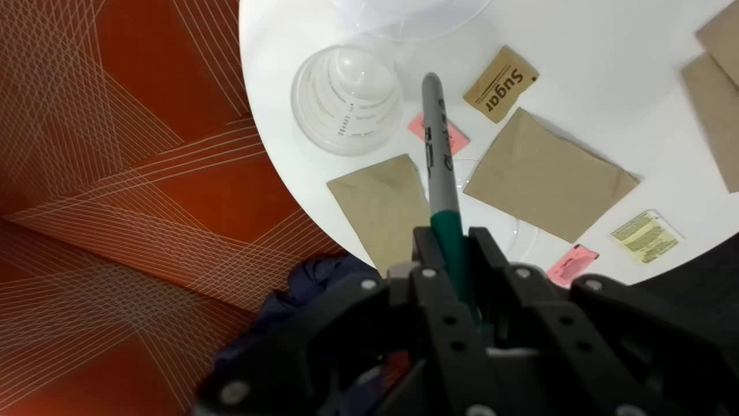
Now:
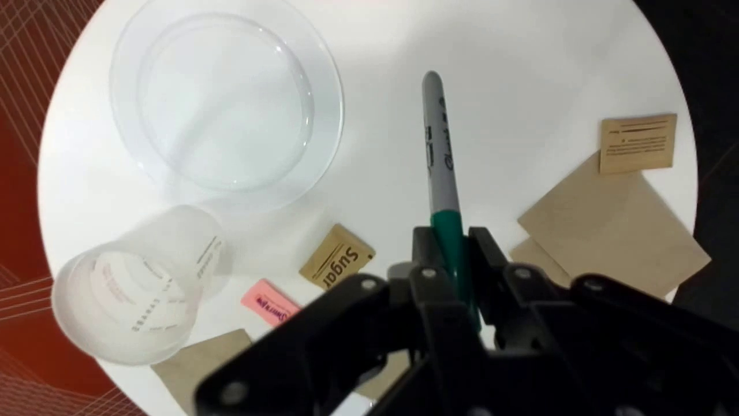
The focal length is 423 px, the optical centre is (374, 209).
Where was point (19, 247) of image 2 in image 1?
[183, 111]
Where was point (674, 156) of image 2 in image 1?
out of view
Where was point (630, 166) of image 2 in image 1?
out of view
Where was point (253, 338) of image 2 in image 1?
[415, 163]
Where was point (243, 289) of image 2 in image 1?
[411, 115]
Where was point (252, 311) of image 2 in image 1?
[416, 136]
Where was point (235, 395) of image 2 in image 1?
on the gripper
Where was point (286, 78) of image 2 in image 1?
out of view
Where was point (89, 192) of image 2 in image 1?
[282, 25]
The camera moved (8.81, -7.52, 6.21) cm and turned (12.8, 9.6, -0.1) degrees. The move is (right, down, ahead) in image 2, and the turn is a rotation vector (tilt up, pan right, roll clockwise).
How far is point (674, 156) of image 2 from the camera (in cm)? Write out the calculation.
In image 1: out of view, so can't triangulate
Depth ≈ 37.4 cm
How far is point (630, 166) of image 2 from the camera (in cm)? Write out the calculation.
In image 1: out of view, so can't triangulate
Depth ≈ 37.5 cm
